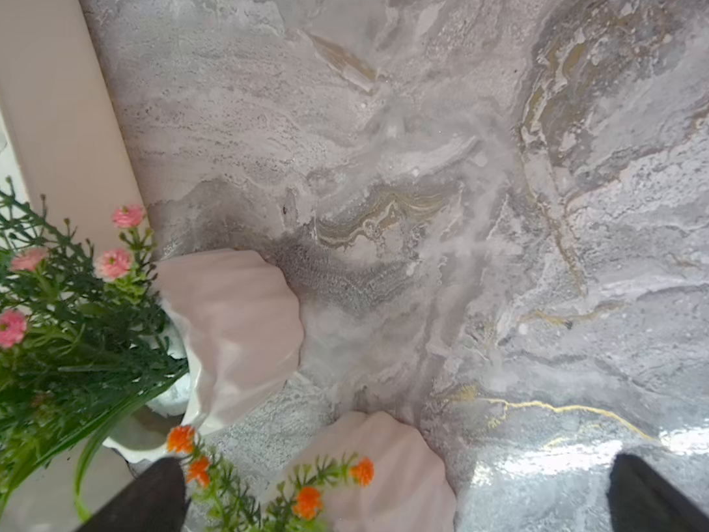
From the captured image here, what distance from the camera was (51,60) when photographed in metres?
0.271

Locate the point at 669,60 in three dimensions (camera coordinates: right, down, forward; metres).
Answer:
(0.134, -0.081, 0.170)

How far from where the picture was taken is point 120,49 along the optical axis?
304mm

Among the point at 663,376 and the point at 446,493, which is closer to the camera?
the point at 663,376

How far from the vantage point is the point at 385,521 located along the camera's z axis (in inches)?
7.42

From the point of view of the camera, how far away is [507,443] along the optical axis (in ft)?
0.735

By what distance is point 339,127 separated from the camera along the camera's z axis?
241 millimetres

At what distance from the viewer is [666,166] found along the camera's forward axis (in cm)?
17.6

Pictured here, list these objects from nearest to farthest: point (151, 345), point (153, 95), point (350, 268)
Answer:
point (151, 345)
point (350, 268)
point (153, 95)

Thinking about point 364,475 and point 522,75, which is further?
point 522,75

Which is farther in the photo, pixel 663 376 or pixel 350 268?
pixel 350 268

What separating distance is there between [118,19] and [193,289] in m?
0.207

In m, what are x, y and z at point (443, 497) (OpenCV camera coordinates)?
(0.046, 0.108, 0.227)

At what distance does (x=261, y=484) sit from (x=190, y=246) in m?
0.151

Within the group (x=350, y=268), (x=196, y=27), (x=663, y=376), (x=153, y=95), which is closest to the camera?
(x=663, y=376)

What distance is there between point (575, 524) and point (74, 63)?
1.243 ft

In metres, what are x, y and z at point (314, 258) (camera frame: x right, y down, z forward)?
(-0.022, -0.005, 0.259)

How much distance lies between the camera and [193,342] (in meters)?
0.199

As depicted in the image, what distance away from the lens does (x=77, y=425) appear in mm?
179

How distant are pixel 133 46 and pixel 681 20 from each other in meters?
0.317

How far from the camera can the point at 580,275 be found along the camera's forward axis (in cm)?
19.8

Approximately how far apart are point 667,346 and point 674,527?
0.137m

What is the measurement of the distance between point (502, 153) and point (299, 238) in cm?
12.4
